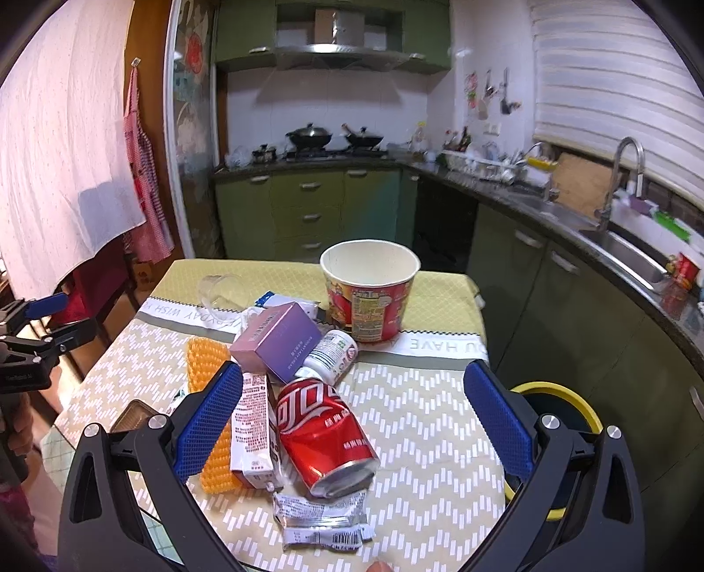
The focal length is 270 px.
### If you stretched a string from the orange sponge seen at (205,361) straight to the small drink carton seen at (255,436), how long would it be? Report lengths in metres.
0.079 m.

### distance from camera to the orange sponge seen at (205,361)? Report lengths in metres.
0.209 m.

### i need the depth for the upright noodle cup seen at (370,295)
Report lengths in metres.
0.318 m.

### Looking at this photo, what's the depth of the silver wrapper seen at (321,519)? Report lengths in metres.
0.157 m.

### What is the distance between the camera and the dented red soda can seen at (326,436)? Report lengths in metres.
0.198 m.

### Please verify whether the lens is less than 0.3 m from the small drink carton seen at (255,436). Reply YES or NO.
YES.

